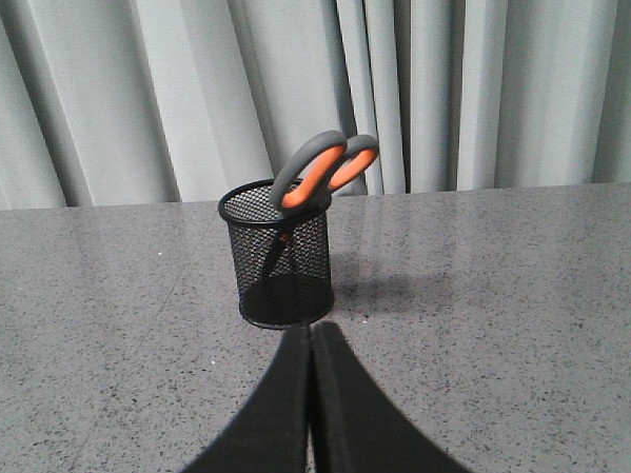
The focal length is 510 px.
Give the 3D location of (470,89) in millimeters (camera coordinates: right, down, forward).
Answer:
(178, -169, 592)

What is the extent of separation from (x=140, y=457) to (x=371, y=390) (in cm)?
27.4

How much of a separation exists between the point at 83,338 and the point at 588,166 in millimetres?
580

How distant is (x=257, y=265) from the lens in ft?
1.28

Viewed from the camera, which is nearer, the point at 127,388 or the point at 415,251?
the point at 127,388

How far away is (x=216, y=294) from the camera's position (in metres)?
0.47

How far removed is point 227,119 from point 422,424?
1.431 feet

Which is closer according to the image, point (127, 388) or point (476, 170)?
point (127, 388)

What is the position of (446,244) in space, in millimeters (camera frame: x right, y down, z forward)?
(129, 8, 513)

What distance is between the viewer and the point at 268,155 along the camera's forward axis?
67.8 cm

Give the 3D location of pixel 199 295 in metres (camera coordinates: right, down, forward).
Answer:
(-0.104, 0.053, 0.466)

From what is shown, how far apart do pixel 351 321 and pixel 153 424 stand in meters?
0.16

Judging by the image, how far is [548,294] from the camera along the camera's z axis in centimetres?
42.3

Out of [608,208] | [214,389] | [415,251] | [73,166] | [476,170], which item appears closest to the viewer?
[214,389]

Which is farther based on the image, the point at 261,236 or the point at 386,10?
the point at 386,10

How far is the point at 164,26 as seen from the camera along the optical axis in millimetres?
584

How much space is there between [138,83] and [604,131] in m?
0.57

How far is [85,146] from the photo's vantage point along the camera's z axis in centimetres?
65.6

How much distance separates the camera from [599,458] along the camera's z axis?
0.935 feet

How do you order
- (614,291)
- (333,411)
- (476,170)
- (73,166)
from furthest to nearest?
(73,166), (476,170), (614,291), (333,411)

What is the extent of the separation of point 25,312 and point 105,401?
6.51 inches

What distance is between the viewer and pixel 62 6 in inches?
22.98

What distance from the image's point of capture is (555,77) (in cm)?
58.8
